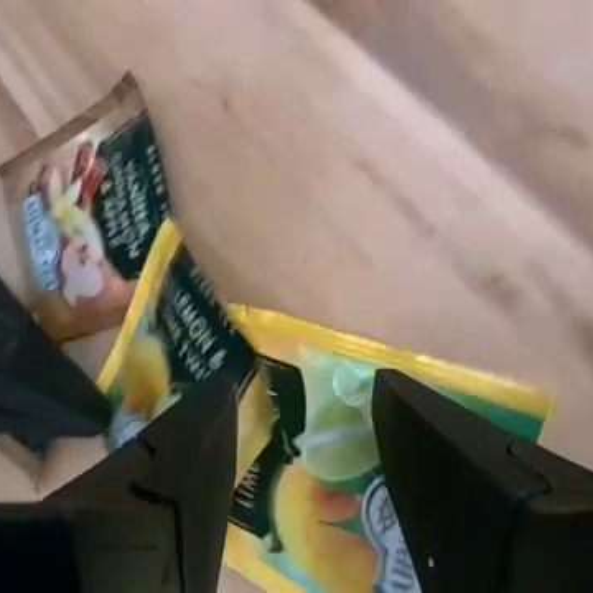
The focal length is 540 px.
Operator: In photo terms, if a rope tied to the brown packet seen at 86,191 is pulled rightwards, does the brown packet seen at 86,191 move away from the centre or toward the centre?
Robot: toward the centre
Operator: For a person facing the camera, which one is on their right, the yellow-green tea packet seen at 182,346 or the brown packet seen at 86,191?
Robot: the brown packet
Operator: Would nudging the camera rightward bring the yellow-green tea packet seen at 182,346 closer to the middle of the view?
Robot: no
